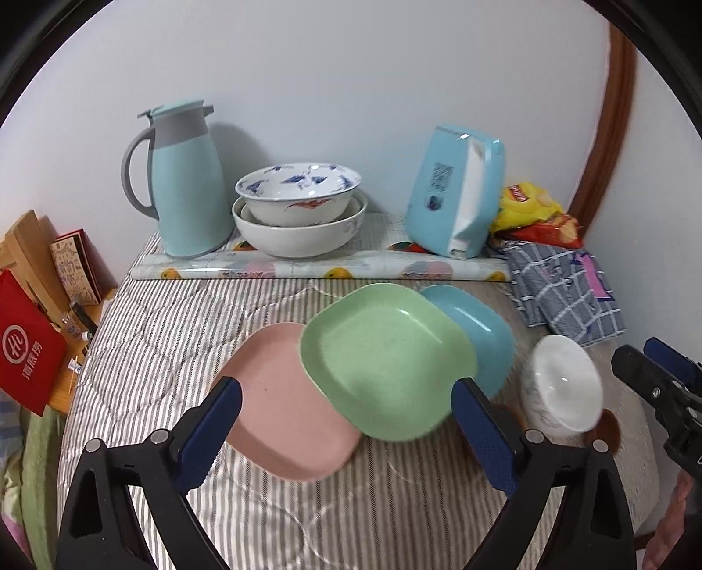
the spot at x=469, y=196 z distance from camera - 319 mm
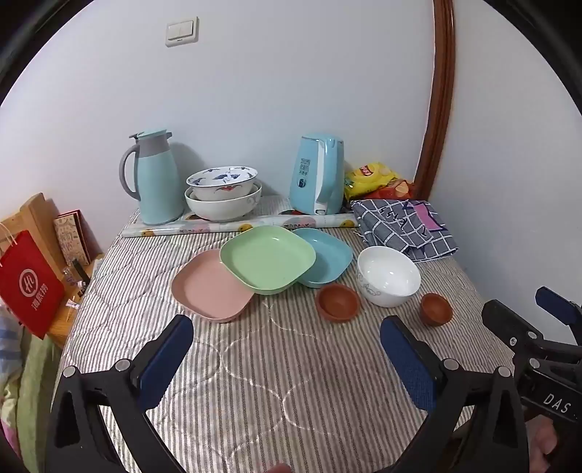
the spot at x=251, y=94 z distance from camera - 486 mm
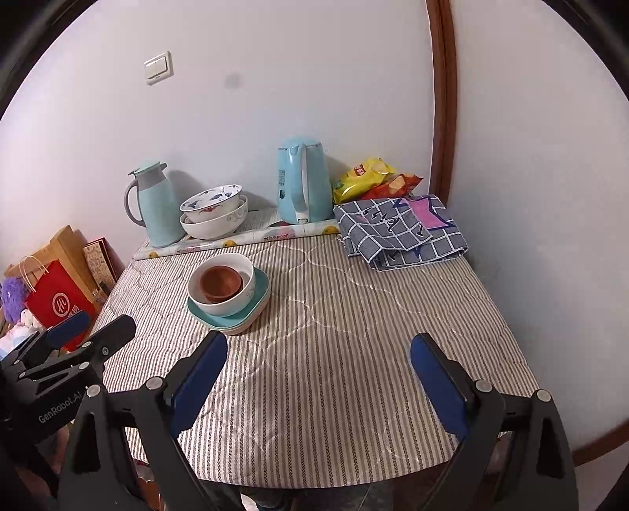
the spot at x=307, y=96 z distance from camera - 537 mm
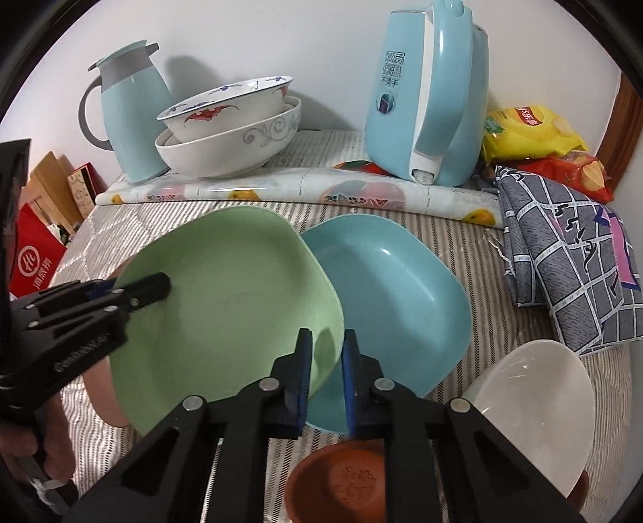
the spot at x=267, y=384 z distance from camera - 75 mm
